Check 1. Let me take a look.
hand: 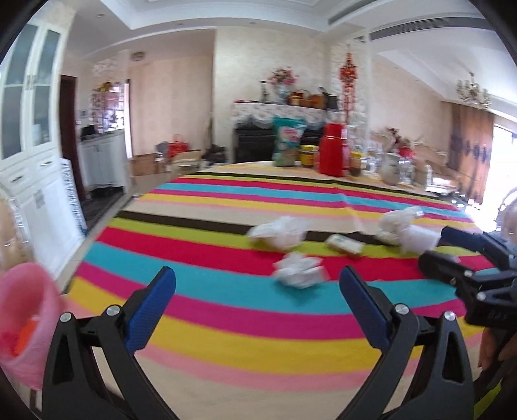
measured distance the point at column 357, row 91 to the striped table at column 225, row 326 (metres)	2.8
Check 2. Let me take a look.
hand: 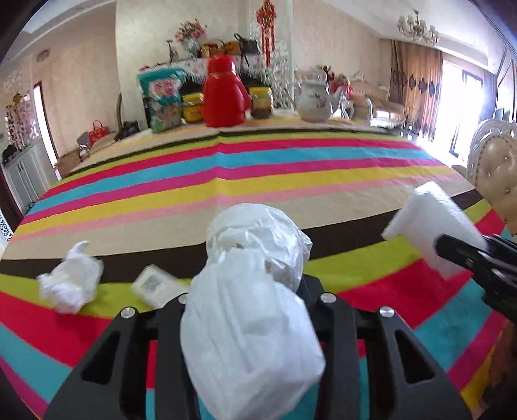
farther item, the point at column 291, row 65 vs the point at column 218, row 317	point at column 291, row 65
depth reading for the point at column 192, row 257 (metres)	0.2
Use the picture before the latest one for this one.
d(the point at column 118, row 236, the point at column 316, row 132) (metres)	2.7
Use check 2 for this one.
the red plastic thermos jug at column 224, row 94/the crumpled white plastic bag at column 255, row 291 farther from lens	red plastic thermos jug
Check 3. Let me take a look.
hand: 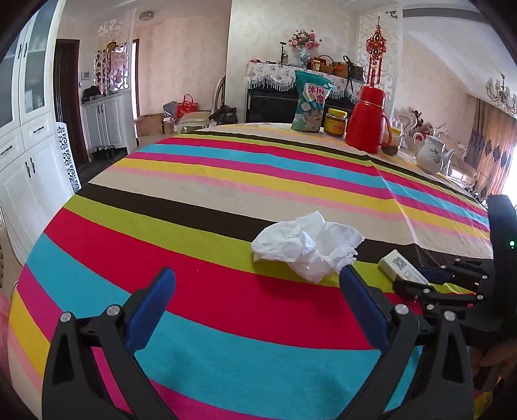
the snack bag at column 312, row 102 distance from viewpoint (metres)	0.6
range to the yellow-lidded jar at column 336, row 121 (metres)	0.6
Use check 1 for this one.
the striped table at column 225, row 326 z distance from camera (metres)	0.2
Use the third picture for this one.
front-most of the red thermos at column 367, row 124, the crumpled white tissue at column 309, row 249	crumpled white tissue
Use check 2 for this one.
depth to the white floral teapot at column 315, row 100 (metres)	0.5
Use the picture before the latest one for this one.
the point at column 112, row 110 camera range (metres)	2.5
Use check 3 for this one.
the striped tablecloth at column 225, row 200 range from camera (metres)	0.3
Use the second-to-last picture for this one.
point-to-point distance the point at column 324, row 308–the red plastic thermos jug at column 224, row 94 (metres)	0.6
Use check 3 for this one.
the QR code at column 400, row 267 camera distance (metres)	0.2
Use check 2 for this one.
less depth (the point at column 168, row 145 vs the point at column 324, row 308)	point at column 324, row 308
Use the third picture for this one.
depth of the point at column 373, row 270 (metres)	0.2
